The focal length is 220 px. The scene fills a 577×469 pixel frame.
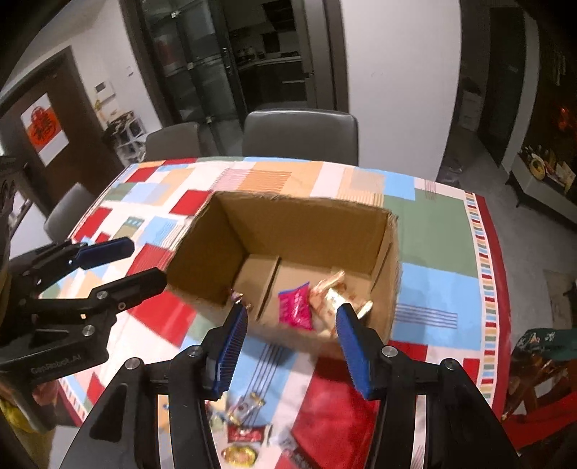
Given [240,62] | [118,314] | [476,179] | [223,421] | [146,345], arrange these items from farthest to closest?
[240,62] → [476,179] → [118,314] → [146,345] → [223,421]

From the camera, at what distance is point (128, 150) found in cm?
157.2

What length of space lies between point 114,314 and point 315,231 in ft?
0.804

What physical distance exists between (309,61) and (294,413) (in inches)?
64.45

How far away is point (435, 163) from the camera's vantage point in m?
1.092

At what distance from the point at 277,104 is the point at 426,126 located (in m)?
2.568

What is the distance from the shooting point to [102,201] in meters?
0.704

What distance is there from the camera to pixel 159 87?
124.9 centimetres

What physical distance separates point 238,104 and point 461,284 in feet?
5.288

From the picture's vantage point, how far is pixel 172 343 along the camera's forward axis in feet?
1.047

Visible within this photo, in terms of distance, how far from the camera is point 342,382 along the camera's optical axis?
0.848 feet

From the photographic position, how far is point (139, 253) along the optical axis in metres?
0.460

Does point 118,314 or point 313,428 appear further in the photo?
point 118,314

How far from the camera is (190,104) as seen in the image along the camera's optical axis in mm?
1405

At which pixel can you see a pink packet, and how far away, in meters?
(296, 307), 0.295 meters

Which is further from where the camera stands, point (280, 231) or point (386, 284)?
point (280, 231)

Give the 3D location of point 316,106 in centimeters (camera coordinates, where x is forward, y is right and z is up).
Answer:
(132.9, 16.9, 99.3)

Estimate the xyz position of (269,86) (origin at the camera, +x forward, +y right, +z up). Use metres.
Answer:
(2.692, -0.331, 2.440)
